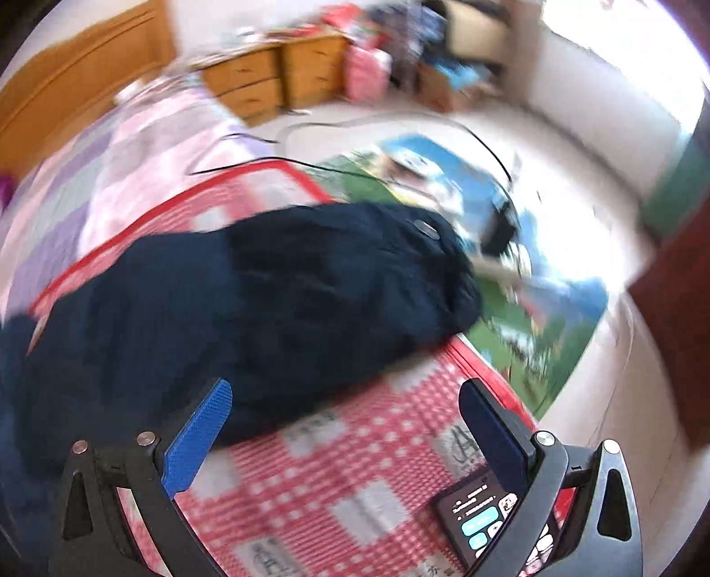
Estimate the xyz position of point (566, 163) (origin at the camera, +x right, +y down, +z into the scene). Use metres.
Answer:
(1.461, -0.871, 1.334)

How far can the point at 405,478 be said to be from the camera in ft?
0.477

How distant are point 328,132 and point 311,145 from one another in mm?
168

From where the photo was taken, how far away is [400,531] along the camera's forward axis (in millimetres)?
125

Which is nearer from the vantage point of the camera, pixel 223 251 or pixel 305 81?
pixel 223 251

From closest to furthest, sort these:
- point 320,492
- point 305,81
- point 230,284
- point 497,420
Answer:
point 497,420 < point 320,492 < point 230,284 < point 305,81

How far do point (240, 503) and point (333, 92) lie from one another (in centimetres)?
205.4

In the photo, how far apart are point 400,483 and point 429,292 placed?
0.432 ft

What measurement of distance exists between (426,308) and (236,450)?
6.39 inches

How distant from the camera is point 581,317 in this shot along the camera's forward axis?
356 millimetres

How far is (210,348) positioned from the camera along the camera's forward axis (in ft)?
0.487

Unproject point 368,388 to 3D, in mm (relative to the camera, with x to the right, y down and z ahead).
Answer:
(9, 67, 177)

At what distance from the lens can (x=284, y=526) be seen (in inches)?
4.85

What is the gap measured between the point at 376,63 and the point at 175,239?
1.874 meters

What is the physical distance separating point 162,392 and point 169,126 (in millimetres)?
664

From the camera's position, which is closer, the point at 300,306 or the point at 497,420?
the point at 497,420

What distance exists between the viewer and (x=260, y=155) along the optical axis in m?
0.345

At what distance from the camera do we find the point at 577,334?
339 millimetres

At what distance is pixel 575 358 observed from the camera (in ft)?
1.054

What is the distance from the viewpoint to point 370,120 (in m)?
1.387

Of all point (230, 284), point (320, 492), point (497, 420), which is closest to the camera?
point (497, 420)

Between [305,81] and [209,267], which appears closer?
[209,267]

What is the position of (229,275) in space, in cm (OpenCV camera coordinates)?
(-8.5, -1.0, 17.4)
